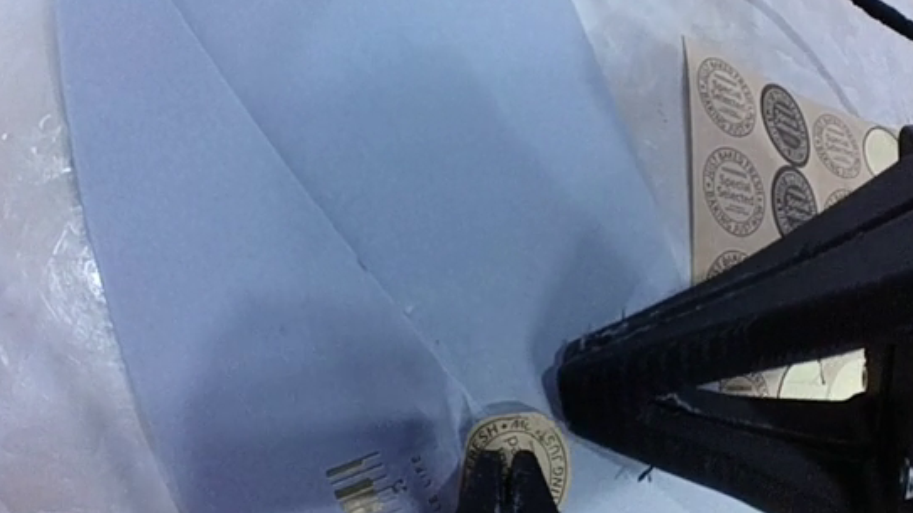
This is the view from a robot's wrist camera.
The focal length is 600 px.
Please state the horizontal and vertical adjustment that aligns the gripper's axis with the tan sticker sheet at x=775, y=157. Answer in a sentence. You'd move 82 millimeters to the right and 21 millimeters up.
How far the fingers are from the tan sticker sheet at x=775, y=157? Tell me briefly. Looks like 121 millimeters.
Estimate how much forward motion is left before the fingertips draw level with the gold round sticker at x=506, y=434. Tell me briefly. Roughly 8 millimeters.
